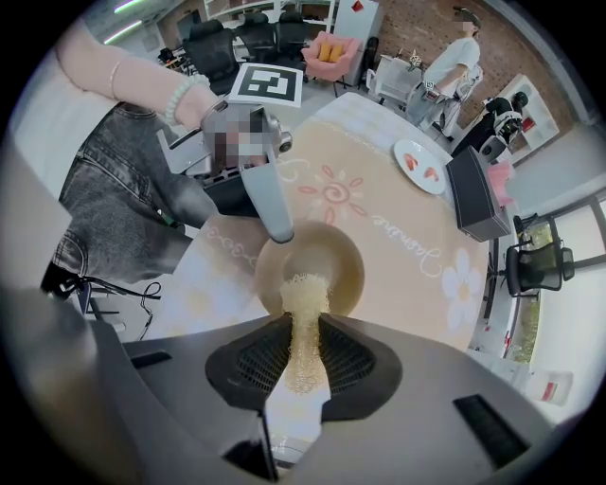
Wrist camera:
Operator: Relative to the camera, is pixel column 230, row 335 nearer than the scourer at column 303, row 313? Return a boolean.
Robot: true
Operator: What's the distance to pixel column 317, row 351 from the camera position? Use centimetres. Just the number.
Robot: 9.6
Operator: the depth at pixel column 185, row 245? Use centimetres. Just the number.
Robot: 31.9
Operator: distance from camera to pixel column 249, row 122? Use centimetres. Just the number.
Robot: 10.3
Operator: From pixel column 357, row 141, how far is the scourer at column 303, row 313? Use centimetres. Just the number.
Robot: 33.8
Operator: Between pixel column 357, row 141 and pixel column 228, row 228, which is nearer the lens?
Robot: pixel column 228, row 228
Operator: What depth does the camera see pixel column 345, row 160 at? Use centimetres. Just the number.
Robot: 24.5
